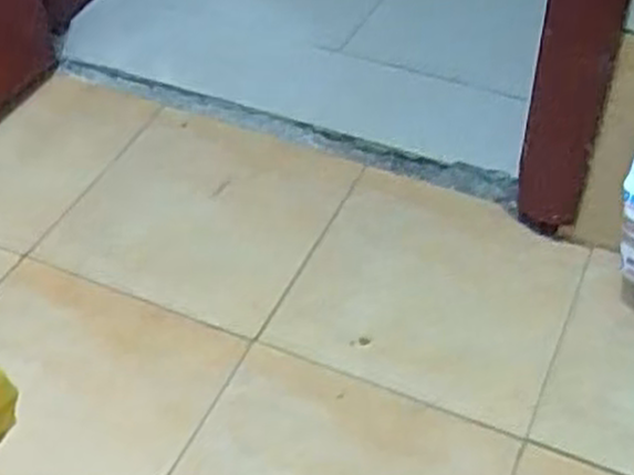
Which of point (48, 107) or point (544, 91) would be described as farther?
point (48, 107)

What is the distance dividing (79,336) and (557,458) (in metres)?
0.517

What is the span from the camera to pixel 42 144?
1203 millimetres

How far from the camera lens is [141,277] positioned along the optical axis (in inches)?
40.23

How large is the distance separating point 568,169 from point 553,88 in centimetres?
9.9

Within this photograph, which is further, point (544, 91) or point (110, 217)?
point (110, 217)

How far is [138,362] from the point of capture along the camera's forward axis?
0.944 meters

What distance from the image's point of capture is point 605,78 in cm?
89.5

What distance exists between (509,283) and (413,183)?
0.674ft

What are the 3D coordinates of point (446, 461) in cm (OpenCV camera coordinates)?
(12.7, 21.9, 86.3)

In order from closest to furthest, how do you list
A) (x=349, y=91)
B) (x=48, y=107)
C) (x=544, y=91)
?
1. (x=544, y=91)
2. (x=48, y=107)
3. (x=349, y=91)

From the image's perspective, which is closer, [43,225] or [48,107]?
[43,225]

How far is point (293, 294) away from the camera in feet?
3.229

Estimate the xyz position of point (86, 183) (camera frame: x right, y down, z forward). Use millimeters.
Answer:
(-296, -69, 1158)

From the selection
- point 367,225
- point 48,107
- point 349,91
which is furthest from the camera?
point 349,91

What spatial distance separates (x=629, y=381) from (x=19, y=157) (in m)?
0.812

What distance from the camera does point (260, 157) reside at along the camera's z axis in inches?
46.47

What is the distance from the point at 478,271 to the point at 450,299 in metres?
0.053

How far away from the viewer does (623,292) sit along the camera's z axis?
969 millimetres

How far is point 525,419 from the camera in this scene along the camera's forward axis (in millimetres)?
879

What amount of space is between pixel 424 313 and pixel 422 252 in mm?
84

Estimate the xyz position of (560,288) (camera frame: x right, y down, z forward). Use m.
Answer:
(0.273, 0.058, 0.983)

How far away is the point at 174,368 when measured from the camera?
0.935 m
